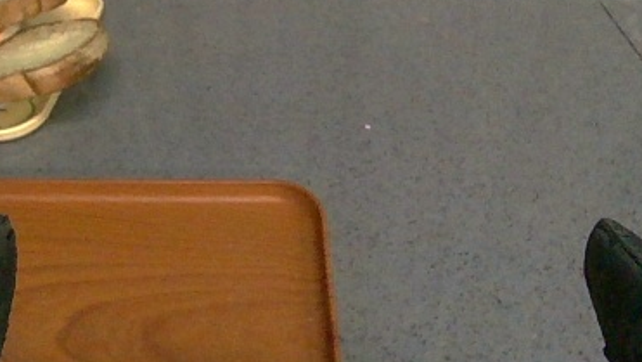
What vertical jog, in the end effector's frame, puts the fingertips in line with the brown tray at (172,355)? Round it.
You'd move 9 in down.
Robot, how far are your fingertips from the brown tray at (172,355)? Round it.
The brown tray at (172,355) is 11 in away.
